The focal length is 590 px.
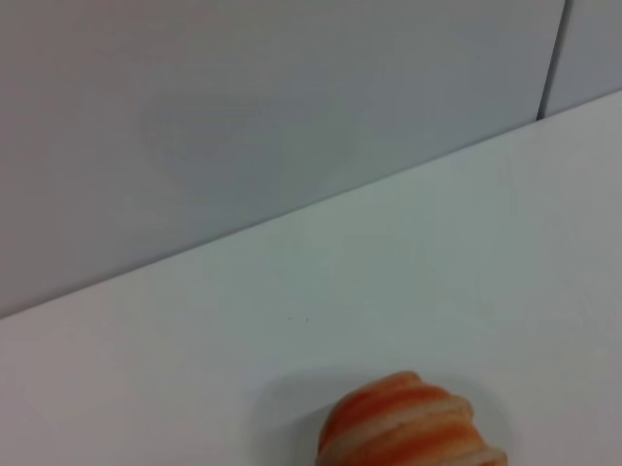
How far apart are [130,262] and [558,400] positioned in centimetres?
23.3

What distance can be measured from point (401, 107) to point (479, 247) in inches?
3.53

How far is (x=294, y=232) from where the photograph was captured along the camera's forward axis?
0.354 m

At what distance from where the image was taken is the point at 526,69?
0.343 metres

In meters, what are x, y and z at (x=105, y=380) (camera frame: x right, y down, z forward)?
(-0.103, 0.075, 0.308)

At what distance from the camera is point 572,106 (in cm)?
39.0

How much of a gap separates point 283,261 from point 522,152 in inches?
6.50

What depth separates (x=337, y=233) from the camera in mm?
351

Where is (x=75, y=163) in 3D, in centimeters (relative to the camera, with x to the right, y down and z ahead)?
(-10.5, -3.3, 27.4)

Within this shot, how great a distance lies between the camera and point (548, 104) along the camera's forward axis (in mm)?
376

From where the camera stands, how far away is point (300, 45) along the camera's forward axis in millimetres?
273

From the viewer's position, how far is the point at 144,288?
1.117 ft

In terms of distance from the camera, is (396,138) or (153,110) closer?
(153,110)

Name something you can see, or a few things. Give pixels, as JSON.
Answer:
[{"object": "bread", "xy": [409, 427]}]

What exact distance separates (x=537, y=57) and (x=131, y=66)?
0.223m

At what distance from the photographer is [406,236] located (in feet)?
1.128

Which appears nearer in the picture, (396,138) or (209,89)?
(209,89)
